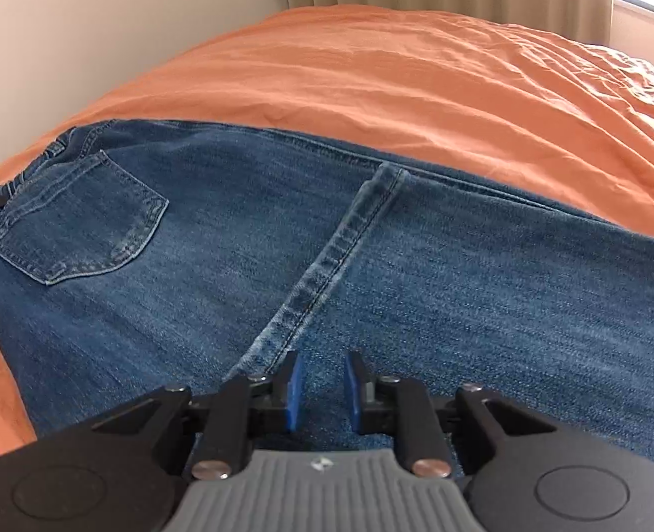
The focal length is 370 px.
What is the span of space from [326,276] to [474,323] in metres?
0.081

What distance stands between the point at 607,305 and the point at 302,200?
0.661 ft

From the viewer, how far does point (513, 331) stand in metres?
0.165

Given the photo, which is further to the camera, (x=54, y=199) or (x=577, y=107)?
(x=577, y=107)

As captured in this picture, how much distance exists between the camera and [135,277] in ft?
0.694

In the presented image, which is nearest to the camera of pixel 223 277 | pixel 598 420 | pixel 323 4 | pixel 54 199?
pixel 598 420

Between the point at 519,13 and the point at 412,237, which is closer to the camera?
the point at 412,237

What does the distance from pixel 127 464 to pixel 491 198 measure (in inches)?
9.26

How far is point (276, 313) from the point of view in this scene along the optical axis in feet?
0.610

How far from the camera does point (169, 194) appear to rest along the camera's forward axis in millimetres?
262

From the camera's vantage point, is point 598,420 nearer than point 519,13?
Yes

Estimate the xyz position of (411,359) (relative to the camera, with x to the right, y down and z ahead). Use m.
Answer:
(0.038, 0.042, 0.162)

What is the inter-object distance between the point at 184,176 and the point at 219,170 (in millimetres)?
29

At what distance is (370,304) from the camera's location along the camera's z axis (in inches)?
7.35

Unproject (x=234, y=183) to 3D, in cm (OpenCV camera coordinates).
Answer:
(-6.7, -5.9, 26.0)

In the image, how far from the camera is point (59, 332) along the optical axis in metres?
0.161

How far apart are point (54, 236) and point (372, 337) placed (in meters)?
0.253

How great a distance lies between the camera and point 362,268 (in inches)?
7.99

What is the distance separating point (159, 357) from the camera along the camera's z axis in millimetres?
156

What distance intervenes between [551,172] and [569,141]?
5.9 cm

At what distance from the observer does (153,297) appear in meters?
0.198

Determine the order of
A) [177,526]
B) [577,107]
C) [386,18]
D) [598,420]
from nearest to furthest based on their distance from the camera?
[177,526], [598,420], [577,107], [386,18]

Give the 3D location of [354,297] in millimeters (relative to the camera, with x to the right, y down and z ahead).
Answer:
(14, 16, 190)
